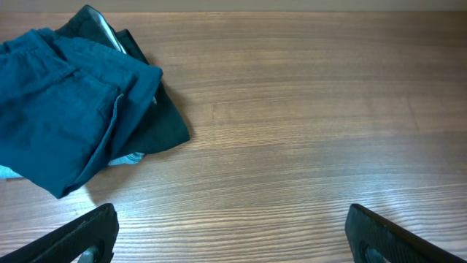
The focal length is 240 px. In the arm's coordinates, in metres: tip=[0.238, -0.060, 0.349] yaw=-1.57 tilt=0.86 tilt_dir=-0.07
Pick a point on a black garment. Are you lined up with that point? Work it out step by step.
Black garment: pixel (159, 134)
Going straight down, the gripper lands at: (215, 229)
Error right in the picture ≈ -0.111 m
Error up in the picture ≈ 0.161 m
Picture right, in the arm's axes = (cos(yaw), sin(yaw)) = (cos(-1.57), sin(-1.57)) = (0.001, -1.000)
Picture up, in the arm's axes = (-sin(yaw), cos(yaw)) = (1.000, 0.001)
Move = error right × picture right + error up × picture up = -0.111 × (0.001, -1.000) + 0.161 × (1.000, 0.001) = (0.161, 0.111) m
Target = tip + move = (0.238, -0.060) + (0.161, 0.111) = (0.399, 0.051) m
Length of the move = √(0.161² + 0.111²) = 0.196 m
Lined up (within 0.02 m)? 0.196 ≥ 0.02, so no
